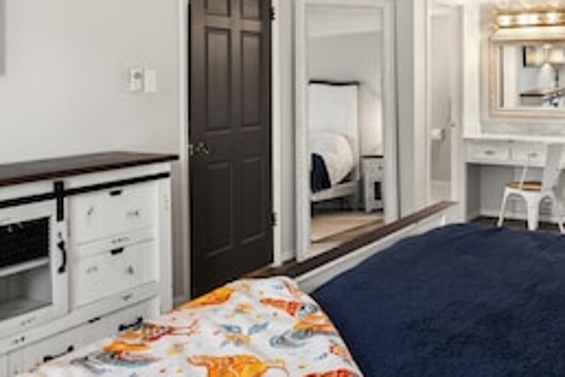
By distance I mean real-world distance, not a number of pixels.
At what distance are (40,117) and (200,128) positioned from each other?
109cm

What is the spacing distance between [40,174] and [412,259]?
1.58 meters

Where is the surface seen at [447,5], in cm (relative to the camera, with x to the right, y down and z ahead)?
(147, -163, 556)

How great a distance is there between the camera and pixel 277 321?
1.51 metres

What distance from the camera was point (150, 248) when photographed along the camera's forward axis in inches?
135

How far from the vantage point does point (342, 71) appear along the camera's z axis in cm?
518

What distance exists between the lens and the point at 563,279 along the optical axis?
77.6 inches

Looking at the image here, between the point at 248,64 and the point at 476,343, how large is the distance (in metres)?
3.30

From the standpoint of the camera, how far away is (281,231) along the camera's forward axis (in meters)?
4.93

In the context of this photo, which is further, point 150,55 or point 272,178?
point 272,178

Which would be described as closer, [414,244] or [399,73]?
[414,244]

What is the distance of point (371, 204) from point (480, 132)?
1.25m

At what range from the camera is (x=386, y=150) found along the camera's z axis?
508cm

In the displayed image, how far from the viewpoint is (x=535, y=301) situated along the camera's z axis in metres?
1.80

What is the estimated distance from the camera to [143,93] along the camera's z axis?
3838mm

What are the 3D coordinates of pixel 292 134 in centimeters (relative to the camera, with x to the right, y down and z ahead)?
(9, -41, 488)

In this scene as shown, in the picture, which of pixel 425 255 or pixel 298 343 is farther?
pixel 425 255

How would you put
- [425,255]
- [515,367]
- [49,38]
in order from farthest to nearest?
[49,38] → [425,255] → [515,367]

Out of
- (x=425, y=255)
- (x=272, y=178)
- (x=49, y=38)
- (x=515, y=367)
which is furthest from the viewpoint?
(x=272, y=178)

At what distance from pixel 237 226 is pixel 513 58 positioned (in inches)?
113

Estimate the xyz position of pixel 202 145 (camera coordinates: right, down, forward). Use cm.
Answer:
(-47, -29, 427)

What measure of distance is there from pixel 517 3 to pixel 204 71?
2947mm

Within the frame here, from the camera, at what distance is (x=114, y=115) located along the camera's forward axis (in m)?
3.71
